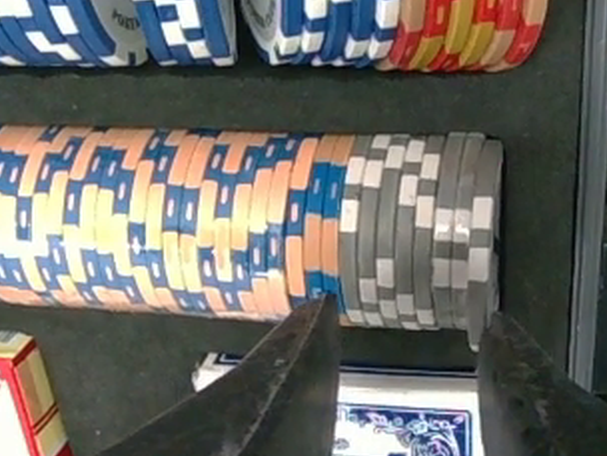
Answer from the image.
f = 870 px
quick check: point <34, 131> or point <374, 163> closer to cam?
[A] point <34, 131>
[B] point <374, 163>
[B]

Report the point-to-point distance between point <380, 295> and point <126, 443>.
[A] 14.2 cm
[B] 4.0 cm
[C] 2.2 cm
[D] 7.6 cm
[D]

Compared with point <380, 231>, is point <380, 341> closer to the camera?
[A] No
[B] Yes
[A]

